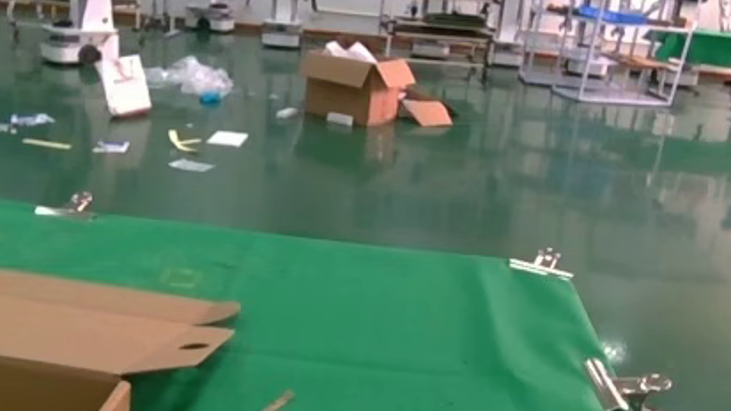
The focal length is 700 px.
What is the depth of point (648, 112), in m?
5.284
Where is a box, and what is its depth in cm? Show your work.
Location: (349, 87)
Endpoints: (306, 84), (399, 94)
Apparent size = √((399 - 306)² + (94 - 84)²) = 94 px
Physical size ≈ 60.3 cm
Distance = focal length · physical size / apparent size = 700 · 60.3 / 94 = 449.0 cm
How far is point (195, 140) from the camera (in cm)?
382.9
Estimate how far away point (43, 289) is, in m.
0.669
